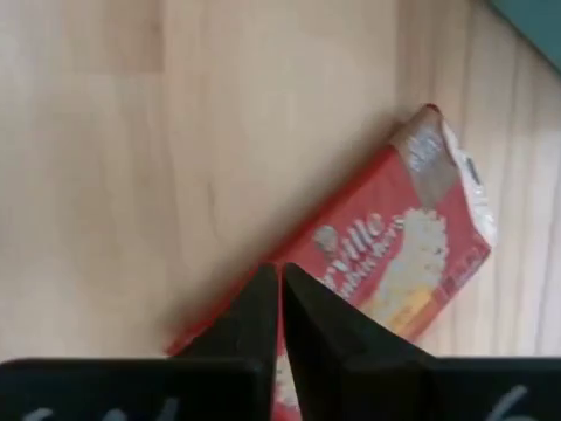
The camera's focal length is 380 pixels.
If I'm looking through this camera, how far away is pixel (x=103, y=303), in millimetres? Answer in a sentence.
Relative to the camera, pixel (x=103, y=303) sits at a depth of 141 mm.

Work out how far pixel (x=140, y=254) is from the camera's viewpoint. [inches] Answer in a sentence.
The estimated depth of pixel (x=140, y=254) from the camera is 5.8 in.

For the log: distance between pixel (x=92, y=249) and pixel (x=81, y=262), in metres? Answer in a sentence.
The straight-line distance between pixel (x=92, y=249) and pixel (x=81, y=262) is 0.006 m.

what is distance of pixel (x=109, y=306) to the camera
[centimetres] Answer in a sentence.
The range from the camera to pixel (x=109, y=306) is 14.2 cm.

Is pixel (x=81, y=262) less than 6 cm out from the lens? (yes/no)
No.

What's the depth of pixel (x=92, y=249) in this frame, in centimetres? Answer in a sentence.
The z-distance from the camera to pixel (x=92, y=249) is 13.7 cm.

